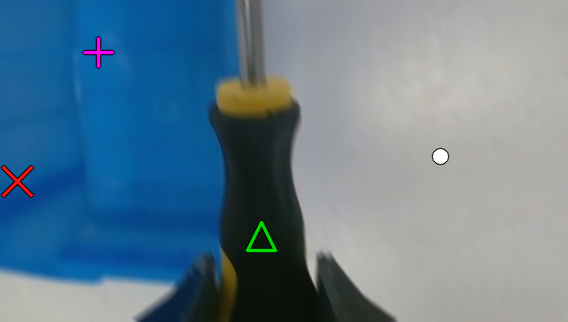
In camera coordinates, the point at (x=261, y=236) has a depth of 118 millimeters.
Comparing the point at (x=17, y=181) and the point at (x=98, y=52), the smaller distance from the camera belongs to the point at (x=17, y=181).
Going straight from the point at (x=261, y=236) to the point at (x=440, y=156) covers 253 millimeters.
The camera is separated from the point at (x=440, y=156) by 344 millimeters.
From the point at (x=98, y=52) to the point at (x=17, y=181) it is 109 millimeters.
